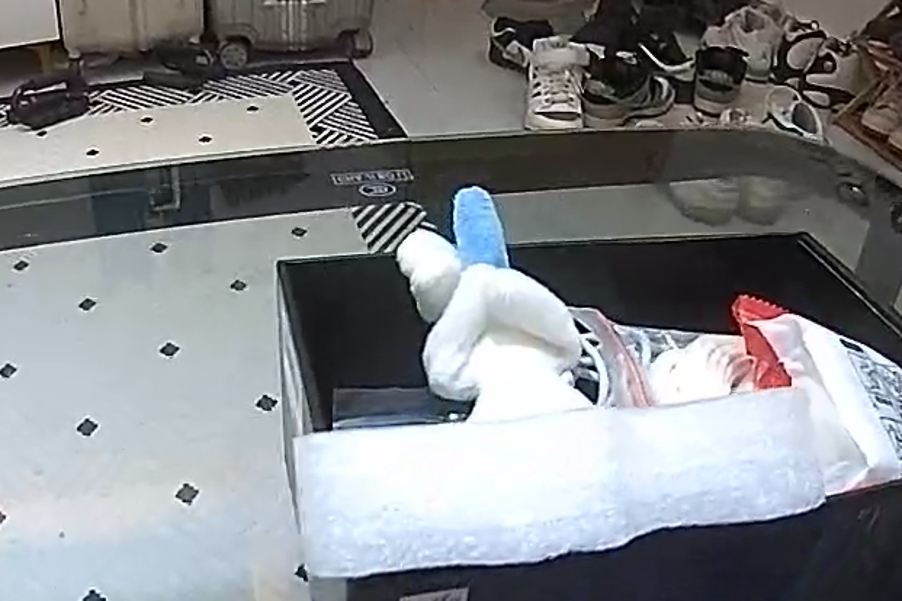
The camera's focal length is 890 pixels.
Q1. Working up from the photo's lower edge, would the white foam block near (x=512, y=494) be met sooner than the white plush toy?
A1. yes

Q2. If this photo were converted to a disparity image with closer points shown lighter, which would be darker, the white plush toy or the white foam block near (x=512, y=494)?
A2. the white plush toy

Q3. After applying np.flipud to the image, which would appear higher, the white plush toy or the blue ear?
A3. the white plush toy

